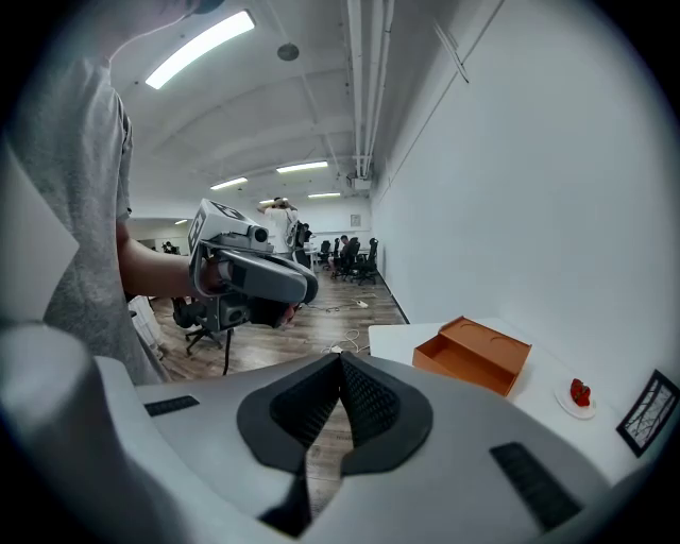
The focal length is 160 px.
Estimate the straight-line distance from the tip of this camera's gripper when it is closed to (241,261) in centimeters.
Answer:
10.5

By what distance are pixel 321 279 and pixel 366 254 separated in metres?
1.381

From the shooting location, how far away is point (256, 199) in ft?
17.454

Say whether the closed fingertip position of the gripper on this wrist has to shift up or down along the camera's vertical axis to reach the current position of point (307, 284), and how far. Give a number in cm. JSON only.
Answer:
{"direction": "up", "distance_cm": 4.4}

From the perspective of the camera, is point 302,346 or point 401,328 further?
point 302,346

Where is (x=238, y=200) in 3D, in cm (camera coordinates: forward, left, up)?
(484.7, 363.5, 261.7)

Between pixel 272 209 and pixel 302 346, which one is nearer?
pixel 302 346

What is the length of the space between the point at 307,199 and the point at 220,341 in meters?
5.140

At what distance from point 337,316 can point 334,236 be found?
3637mm

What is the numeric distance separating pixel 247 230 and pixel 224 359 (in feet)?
5.942

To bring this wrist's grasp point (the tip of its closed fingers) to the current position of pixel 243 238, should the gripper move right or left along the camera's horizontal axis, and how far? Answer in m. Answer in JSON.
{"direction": "left", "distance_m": 0.108}

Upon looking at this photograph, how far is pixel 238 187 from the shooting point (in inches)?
164.50

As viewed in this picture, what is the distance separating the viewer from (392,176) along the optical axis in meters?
2.460

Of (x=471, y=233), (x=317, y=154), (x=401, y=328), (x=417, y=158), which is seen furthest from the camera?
(x=317, y=154)

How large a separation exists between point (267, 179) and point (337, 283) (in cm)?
386.7

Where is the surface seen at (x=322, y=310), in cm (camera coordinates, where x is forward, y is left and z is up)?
(251.0, 29.0, -59.4)

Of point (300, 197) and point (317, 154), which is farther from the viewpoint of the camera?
point (300, 197)

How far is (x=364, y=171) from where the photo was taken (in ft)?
11.880

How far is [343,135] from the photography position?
9.032 feet

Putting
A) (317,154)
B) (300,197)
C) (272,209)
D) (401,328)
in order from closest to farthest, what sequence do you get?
(401,328), (272,209), (317,154), (300,197)

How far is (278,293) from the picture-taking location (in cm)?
12.5

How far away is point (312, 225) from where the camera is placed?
546.3 cm

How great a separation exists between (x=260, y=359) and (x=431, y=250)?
6.362 feet

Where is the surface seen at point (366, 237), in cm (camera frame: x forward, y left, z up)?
(532.7, -86.3, 123.2)

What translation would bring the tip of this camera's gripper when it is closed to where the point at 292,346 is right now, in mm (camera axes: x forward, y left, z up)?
(1514, 516, -747)

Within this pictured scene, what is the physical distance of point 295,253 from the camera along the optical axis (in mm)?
2228

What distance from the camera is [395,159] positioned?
7.064 feet
